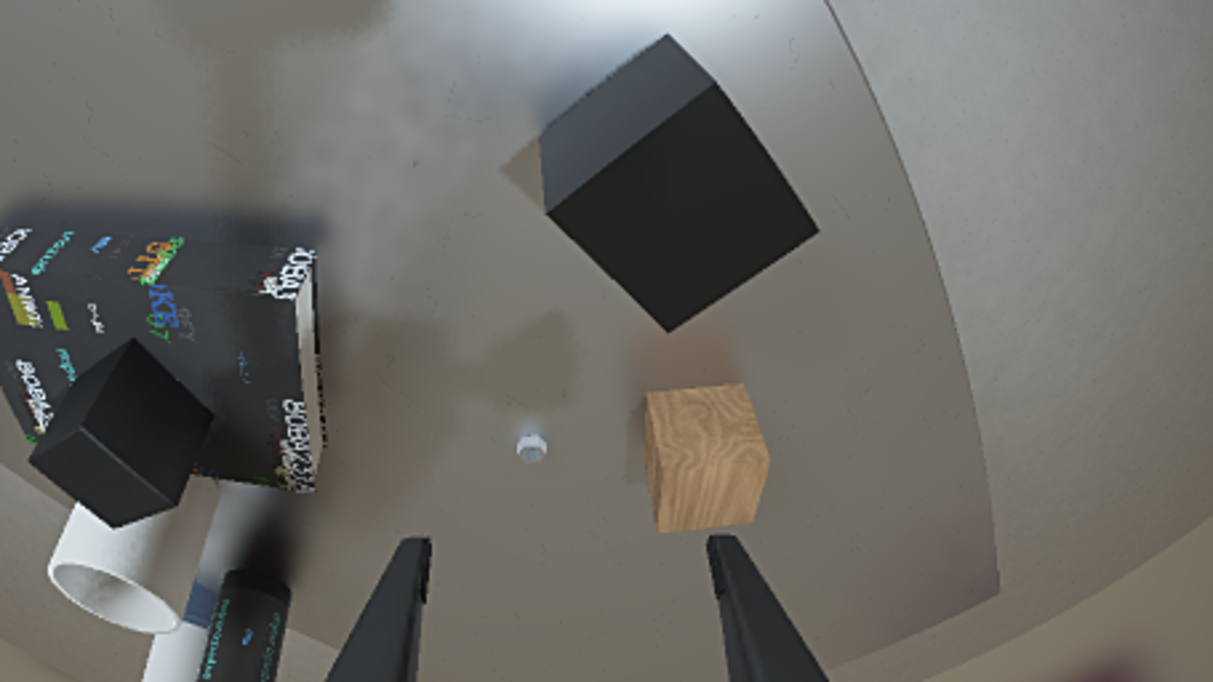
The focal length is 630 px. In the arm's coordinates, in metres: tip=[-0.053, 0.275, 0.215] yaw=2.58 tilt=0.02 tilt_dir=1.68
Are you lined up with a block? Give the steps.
Block: at (670, 187)
Spot straight below the gripper: (547, 225)
Offset right in the image ≈ 0.030 m
Offset up in the image ≈ 0.045 m
Image right, in the arm's axes = (cos(yaw), sin(yaw)) = (cos(2.58), sin(2.58)) = (-0.846, 0.533)
Image up, in the arm's axes = (-sin(yaw), cos(yaw)) = (-0.533, -0.846)
Move = offset right · image right + offset up · image up = 0.030 · (-0.846, 0.533) + 0.045 · (-0.533, -0.846) = (-0.049, -0.022) m
New position = tip + move = (-0.053, 0.275) + (-0.049, -0.022) = (-0.102, 0.253) m
Distance to move = √((-0.049)² + (-0.022)²) = 0.054 m
Lined up (within 0.02 m)? 0.054 ≥ 0.02, so no
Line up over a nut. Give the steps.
Nut: at (531, 454)
Spot straight below the gripper: (547, 225)
Offset right in the image ≈ -0.005 m
Offset up in the image ≈ -0.127 m
Image right, in the arm's axes = (cos(yaw), sin(yaw)) = (cos(2.58), sin(2.58)) = (-0.846, 0.533)
Image up, in the arm's axes = (-sin(yaw), cos(yaw)) = (-0.533, -0.846)
Move = offset right · image right + offset up · image up = -0.005 · (-0.846, 0.533) + (-0.127) · (-0.533, -0.846) = (0.072, 0.105) m
New position = tip + move = (-0.053, 0.275) + (0.072, 0.105) = (0.019, 0.380) m
Distance to move = √(0.072² + 0.105²) = 0.127 m
Lined up before the move (within 0.02 m)? 0.127 ≥ 0.02, so no
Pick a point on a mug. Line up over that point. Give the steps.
Mug: at (139, 560)
Spot straight below the gripper: (547, 225)
Offset right in the image ≈ -0.203 m
Offset up in the image ≈ -0.134 m
Image right, in the arm's axes = (cos(yaw), sin(yaw)) = (cos(2.58), sin(2.58)) = (-0.846, 0.533)
Image up, in the arm's axes = (-sin(yaw), cos(yaw)) = (-0.533, -0.846)
Move = offset right · image right + offset up · image up = -0.203 · (-0.846, 0.533) + (-0.134) · (-0.533, -0.846) = (0.243, 0.005) m
New position = tip + move = (-0.053, 0.275) + (0.243, 0.005) = (0.190, 0.280) m
Distance to move = √(0.243² + 0.005²) = 0.243 m
Lined up before the move (within 0.02 m)? 0.243 ≥ 0.02, so no
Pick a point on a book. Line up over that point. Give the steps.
Book: at (177, 315)
Spot straight below the gripper: (547, 225)
Offset right in the image ≈ -0.143 m
Offset up in the image ≈ -0.015 m
Image right, in the arm's axes = (cos(yaw), sin(yaw)) = (cos(2.58), sin(2.58)) = (-0.846, 0.533)
Image up, in the arm's axes = (-sin(yaw), cos(yaw)) = (-0.533, -0.846)
Move = offset right · image right + offset up · image up = -0.143 · (-0.846, 0.533) + (-0.015) · (-0.533, -0.846) = (0.129, -0.064) m
New position = tip + move = (-0.053, 0.275) + (0.129, -0.064) = (0.076, 0.211) m
Distance to move = √(0.129² + (-0.064)²) = 0.144 m
Lined up before the move (within 0.02 m)? 0.144 ≥ 0.02, so no
